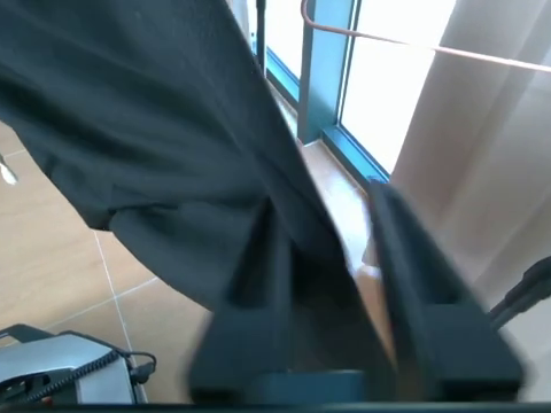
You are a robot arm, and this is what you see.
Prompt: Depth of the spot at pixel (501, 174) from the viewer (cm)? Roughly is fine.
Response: 67

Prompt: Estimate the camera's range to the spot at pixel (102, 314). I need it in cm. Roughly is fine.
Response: 115

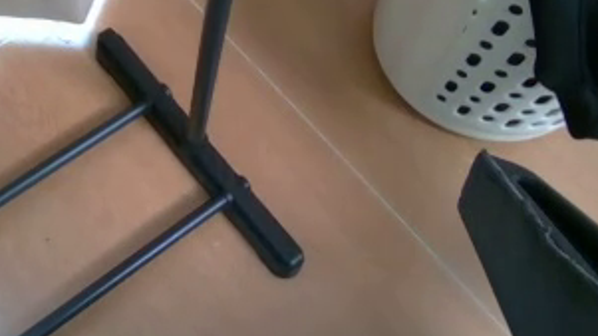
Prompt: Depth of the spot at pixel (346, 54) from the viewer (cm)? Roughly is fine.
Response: 97

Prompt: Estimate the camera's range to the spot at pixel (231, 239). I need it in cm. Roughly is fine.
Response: 81

